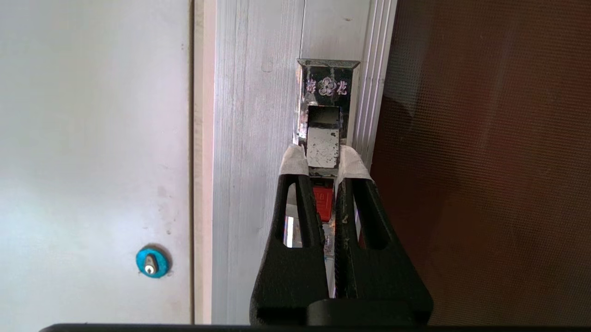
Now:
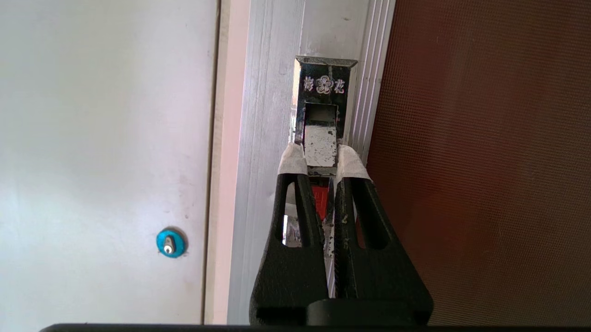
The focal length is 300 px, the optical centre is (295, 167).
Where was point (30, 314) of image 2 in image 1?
out of view
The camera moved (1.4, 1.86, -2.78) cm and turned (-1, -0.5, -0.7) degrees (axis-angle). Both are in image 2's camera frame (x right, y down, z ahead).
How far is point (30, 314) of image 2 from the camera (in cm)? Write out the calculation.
In image 1: out of view, so can't triangulate
Depth by eye ~ 49.7 cm
